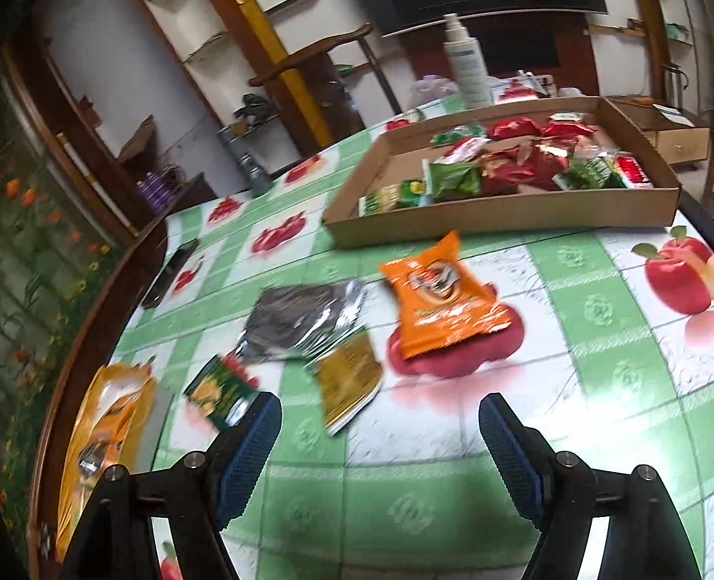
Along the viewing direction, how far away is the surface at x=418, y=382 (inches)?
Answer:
6.8
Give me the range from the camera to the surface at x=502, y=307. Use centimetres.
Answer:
16.9
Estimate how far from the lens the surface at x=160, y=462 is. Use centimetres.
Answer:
21.8
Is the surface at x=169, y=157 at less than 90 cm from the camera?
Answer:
no
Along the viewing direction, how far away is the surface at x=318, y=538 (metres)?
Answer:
0.130
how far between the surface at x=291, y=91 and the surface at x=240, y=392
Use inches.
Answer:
56.0
